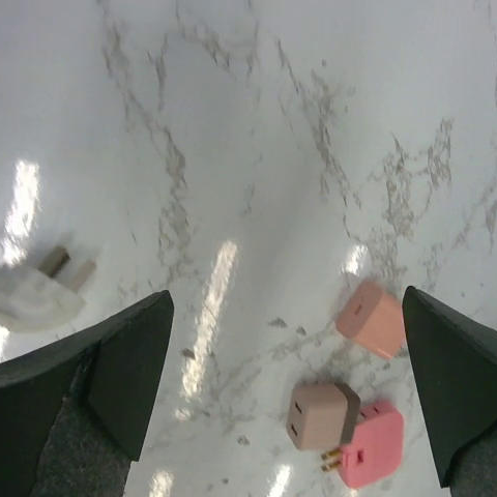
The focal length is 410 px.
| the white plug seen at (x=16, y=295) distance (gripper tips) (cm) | 13 |
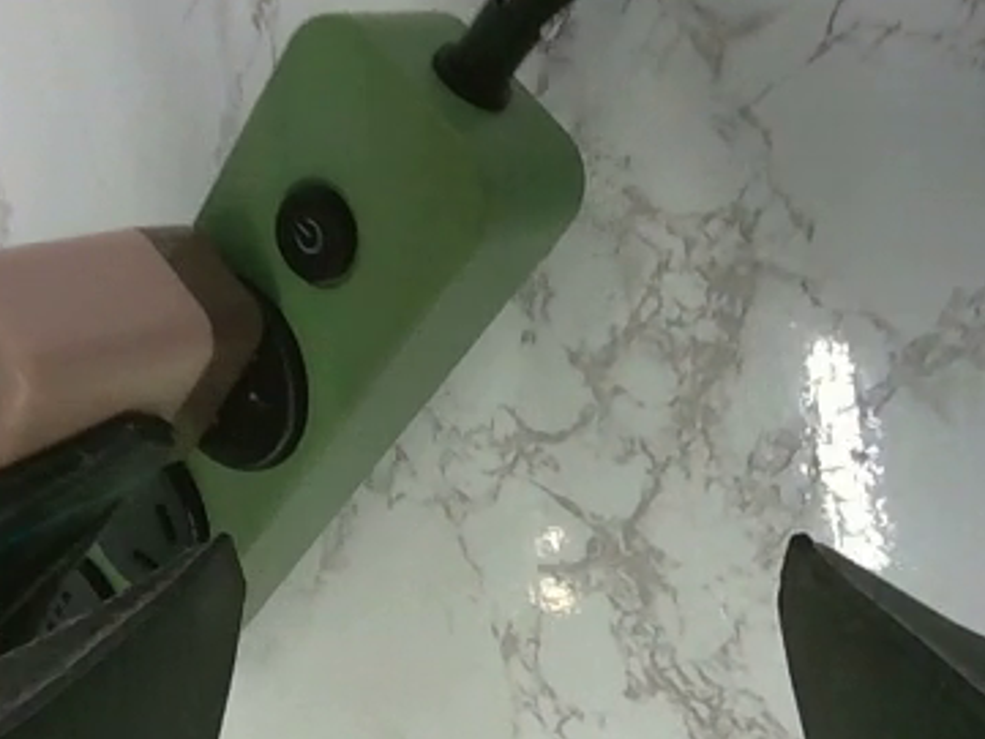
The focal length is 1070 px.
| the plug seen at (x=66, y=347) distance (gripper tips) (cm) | 7 |
